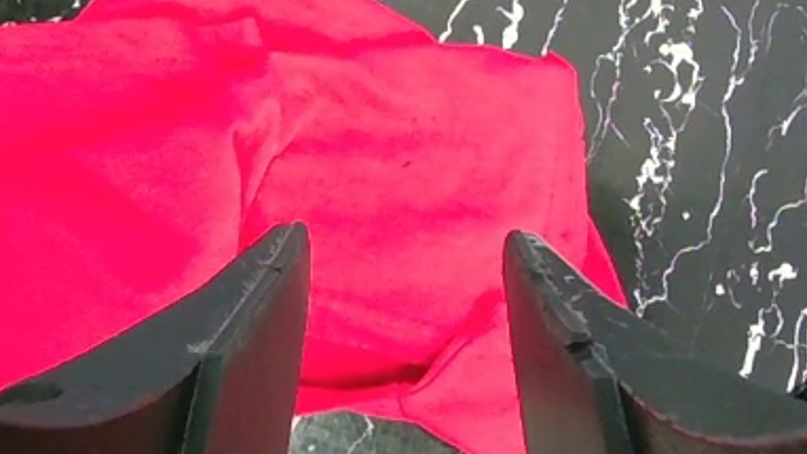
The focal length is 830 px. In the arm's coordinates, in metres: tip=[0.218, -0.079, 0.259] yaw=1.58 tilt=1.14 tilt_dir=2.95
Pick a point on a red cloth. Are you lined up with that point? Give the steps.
Red cloth: at (229, 98)
Where the gripper would land if lowered straight down: (197, 306)
Offset right in the picture ≈ 0.000 m
Offset up in the picture ≈ 0.085 m
Picture right, in the arm's axes = (cos(yaw), sin(yaw)) = (cos(1.58), sin(1.58)) = (-0.009, 1.000)
Picture up, in the arm's axes = (-sin(yaw), cos(yaw)) = (-1.000, -0.009)
Move = offset right × picture right + offset up × picture up = 0.000 × (-0.009, 1.000) + 0.085 × (-1.000, -0.009) = (-0.085, -0.001) m
Target = tip + move = (0.218, -0.079) + (-0.085, -0.001) = (0.133, -0.080) m
Length of the move = √((-0.085)² + (-0.001)²) = 0.085 m
Lined up (within 0.02 m)? 0.085 ≥ 0.02, so no
